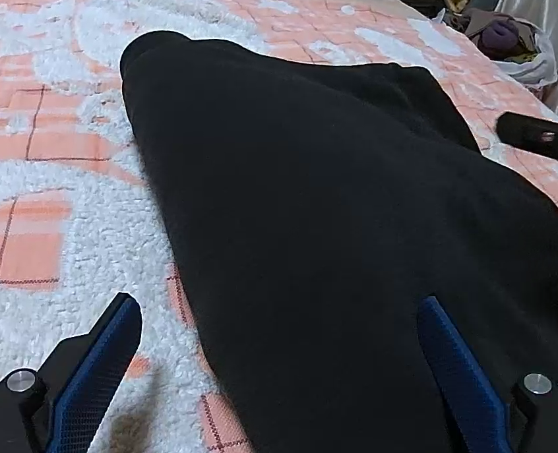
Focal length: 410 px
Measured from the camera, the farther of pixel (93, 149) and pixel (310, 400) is pixel (93, 149).
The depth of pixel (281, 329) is 11.8 centimeters.
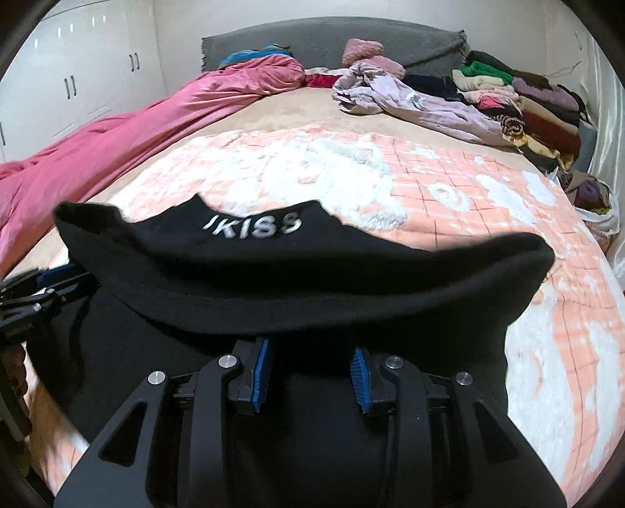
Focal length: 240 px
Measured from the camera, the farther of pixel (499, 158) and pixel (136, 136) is pixel (136, 136).
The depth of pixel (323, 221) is 21.1 centimeters.
